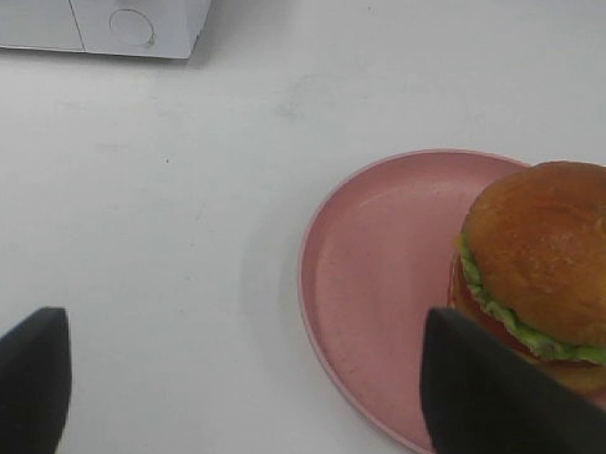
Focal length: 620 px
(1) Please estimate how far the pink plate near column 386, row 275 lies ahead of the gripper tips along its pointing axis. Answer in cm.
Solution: Counting only the direction the gripper points, the pink plate near column 386, row 275 is ahead of the jaw tips by 24.2 centimeters.
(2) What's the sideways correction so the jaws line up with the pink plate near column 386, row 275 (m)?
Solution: To line the gripper up with the pink plate near column 386, row 275, it needs to move 0.092 meters right.
